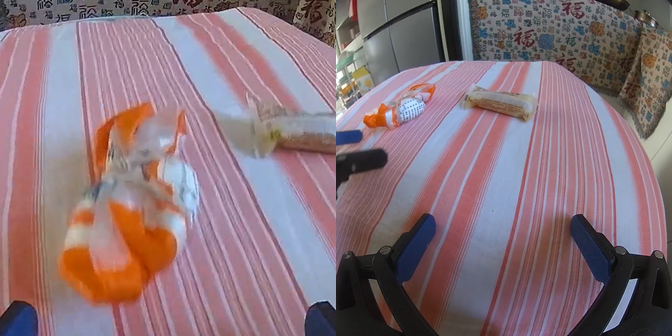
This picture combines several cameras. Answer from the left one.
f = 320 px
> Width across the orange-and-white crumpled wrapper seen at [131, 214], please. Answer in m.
~0.041 metres
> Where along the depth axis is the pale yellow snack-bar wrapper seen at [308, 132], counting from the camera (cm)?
~18.8 centimetres
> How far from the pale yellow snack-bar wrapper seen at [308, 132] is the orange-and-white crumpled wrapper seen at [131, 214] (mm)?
~134 millimetres
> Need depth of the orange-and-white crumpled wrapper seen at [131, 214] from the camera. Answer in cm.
~11.6 centimetres
